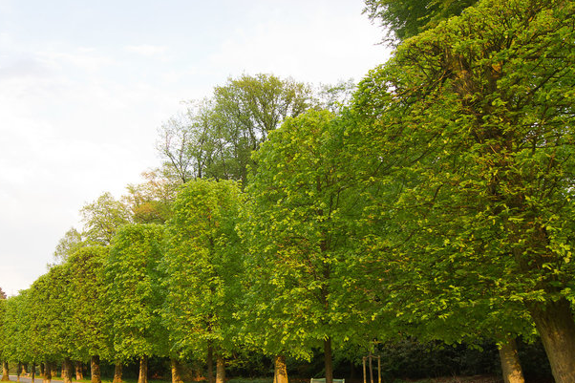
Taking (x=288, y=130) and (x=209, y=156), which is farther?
(x=209, y=156)

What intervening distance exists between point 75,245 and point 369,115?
5512 centimetres

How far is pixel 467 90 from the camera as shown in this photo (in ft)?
37.8

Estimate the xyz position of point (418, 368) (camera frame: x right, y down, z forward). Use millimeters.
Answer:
(8557, 11489, 31114)

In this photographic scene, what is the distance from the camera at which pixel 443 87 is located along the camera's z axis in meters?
12.1

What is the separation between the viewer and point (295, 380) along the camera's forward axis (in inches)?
1531

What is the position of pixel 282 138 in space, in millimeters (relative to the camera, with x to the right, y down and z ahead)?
(-189, -1943, 17159)

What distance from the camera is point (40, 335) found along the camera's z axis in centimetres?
4020

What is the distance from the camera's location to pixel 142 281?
27.3 meters

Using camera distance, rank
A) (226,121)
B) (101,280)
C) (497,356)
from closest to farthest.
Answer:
1. (497,356)
2. (101,280)
3. (226,121)

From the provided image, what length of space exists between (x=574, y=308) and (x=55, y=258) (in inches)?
2786

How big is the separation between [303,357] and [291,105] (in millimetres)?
25852

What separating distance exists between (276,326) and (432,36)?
9745 mm

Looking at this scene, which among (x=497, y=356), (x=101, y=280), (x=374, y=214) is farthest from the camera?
(x=101, y=280)

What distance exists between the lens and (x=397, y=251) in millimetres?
12109

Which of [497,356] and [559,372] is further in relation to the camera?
[497,356]

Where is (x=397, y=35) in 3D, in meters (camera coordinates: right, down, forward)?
(4.91, -6.94, 20.83)

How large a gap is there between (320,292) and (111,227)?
127ft

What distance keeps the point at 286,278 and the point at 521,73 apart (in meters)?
9.38

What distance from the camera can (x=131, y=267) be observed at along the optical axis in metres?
27.5

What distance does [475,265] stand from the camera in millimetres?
11045

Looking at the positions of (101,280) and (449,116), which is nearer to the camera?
(449,116)

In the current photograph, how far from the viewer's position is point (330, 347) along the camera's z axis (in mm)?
15802
